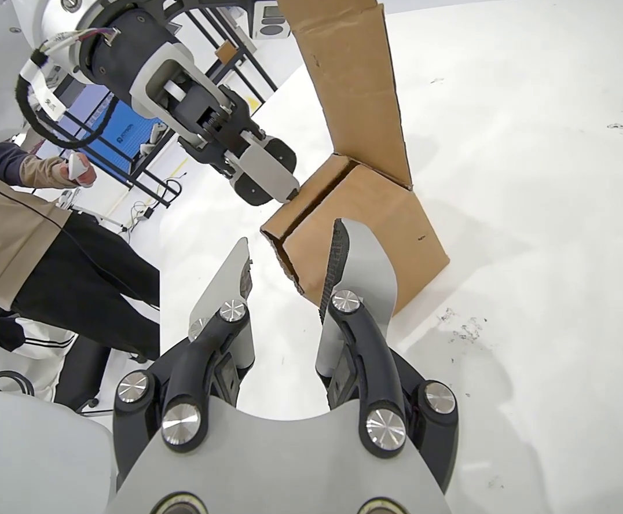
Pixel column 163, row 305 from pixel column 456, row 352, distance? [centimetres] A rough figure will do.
37cm
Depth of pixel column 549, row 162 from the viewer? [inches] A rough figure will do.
7in
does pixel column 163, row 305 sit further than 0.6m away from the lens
no
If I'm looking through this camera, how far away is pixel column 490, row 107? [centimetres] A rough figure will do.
24cm
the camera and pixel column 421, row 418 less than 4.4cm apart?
no
